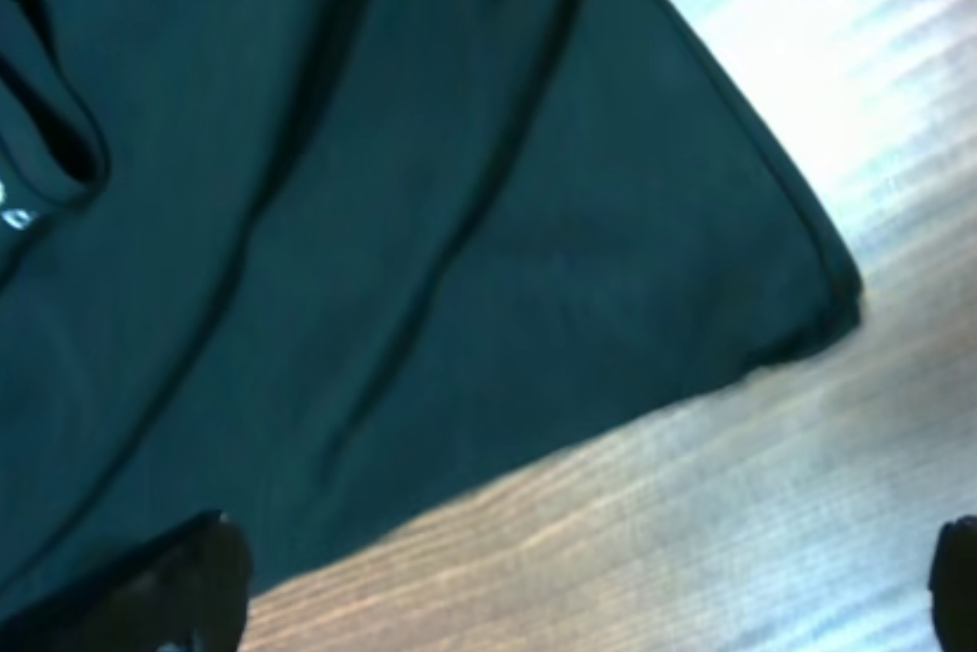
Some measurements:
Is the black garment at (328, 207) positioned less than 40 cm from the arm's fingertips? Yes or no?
Yes.
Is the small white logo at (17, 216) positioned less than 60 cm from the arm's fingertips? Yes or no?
Yes.
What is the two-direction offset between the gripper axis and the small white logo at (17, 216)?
Left by 22.2 cm, then down by 3.1 cm.
